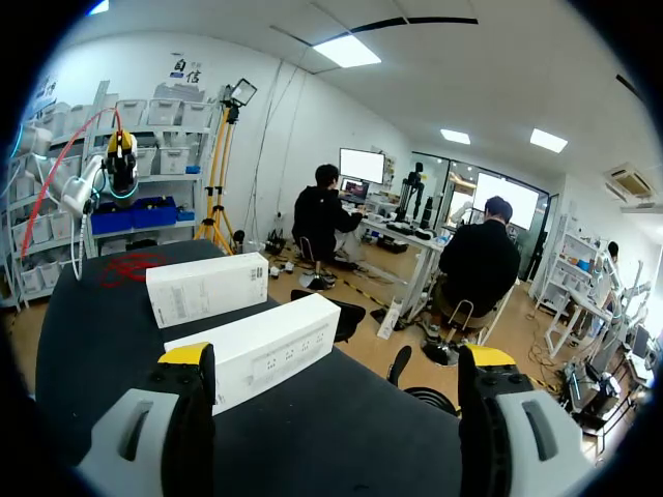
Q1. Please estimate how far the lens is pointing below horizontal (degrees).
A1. 19 degrees

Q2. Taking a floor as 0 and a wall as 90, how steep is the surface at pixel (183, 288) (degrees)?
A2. 89 degrees

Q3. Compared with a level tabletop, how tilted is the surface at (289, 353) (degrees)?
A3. 88 degrees

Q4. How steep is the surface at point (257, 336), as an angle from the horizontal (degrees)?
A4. 1 degree

